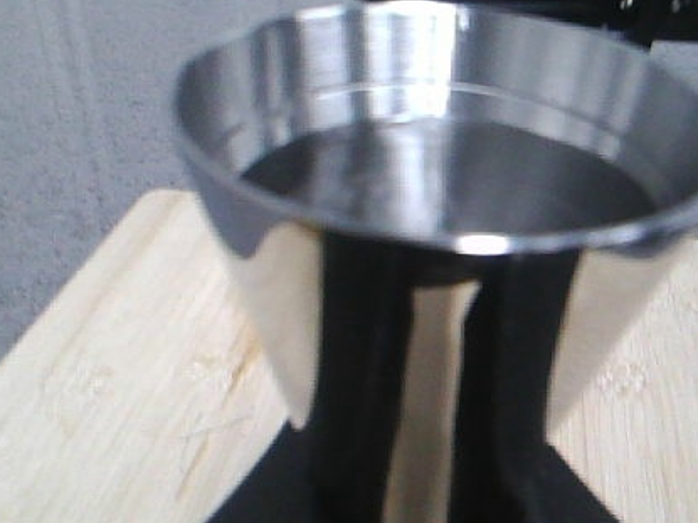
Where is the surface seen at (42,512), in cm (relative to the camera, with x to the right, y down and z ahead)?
(-7.6, 6.2, 22.1)

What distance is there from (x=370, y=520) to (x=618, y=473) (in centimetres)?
15.8

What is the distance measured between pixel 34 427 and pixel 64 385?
0.017 meters

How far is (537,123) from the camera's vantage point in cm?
10.2

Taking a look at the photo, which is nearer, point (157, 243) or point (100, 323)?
point (100, 323)

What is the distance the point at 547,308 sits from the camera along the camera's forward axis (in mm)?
60

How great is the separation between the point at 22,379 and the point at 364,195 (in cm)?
19.1

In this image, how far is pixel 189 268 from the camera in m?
0.305

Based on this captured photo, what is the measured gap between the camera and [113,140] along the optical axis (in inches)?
16.89

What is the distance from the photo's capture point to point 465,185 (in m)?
0.104

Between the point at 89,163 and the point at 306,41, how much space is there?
33.5cm

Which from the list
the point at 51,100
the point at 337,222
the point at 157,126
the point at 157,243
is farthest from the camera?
the point at 51,100

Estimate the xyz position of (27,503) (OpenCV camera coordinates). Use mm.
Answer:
(-81, 61, 223)

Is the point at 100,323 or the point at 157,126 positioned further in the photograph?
the point at 157,126

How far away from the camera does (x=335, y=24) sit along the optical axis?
98mm

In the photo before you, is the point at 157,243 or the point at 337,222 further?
the point at 157,243

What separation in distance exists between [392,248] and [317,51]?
0.162ft

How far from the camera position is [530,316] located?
2.37 inches

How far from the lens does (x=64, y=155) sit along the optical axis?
41.6cm

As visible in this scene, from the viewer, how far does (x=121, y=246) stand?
318mm

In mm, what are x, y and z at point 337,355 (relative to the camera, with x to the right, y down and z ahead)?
(-1, 7, 67)

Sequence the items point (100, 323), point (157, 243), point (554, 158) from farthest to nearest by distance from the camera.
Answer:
point (157, 243)
point (100, 323)
point (554, 158)
